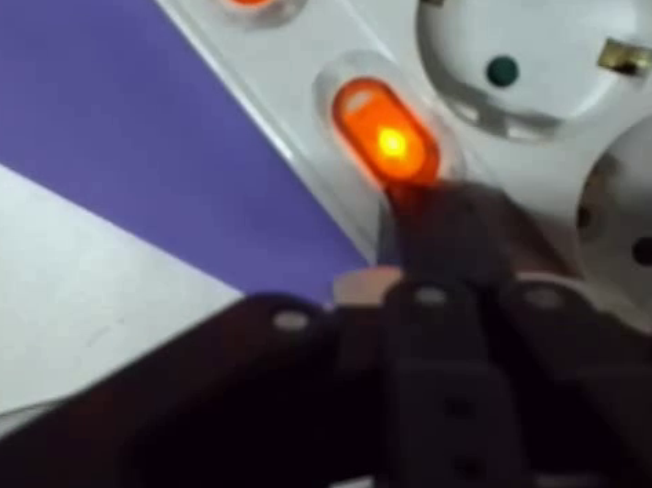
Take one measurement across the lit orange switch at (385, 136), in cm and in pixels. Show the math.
Real size ≈ 1.2 cm
Opposite edges: (358, 161), (414, 112)
Apparent size = √((414 - 358)² + (161 - 112)²) = 74 px
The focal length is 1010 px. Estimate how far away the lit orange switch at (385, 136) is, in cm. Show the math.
Depth = focal length × real size / apparent size = 1010 × 1.2 / 74 = 16.4 cm
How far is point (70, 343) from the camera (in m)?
0.225
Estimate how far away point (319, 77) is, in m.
0.171
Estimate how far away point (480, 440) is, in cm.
9.3
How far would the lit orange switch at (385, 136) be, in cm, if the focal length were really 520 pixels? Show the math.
Depth = focal length × real size / apparent size = 520 × 1.2 / 74 = 8.4 cm
